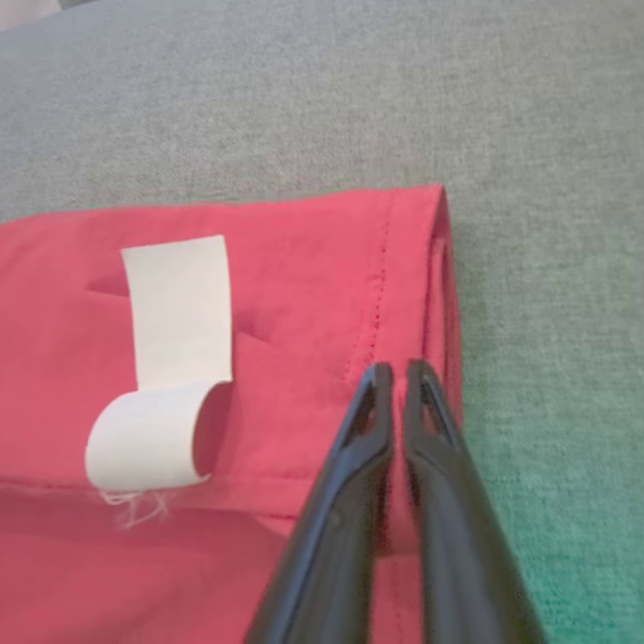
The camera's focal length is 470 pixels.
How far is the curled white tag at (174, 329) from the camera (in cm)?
11.0
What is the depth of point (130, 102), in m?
0.191
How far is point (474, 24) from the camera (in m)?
0.170
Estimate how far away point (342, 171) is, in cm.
15.5
